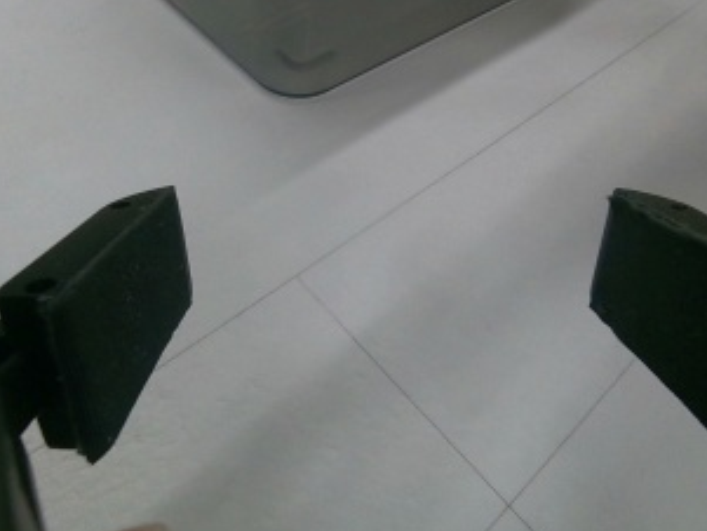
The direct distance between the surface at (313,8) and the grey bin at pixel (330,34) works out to 24 mm.
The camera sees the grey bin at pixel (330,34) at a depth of 240 mm.
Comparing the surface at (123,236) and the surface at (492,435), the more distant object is the surface at (492,435).
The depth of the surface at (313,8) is 252 mm.
